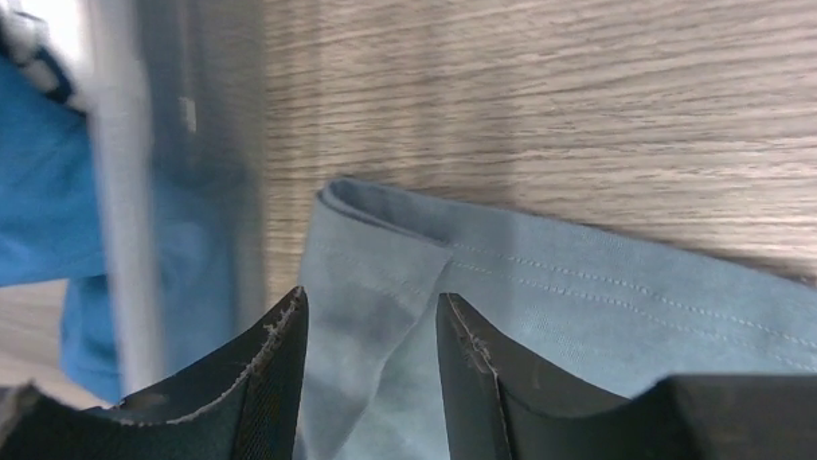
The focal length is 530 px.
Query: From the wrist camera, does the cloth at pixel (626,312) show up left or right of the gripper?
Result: To reach the cloth at pixel (626,312), the hand has to go right.
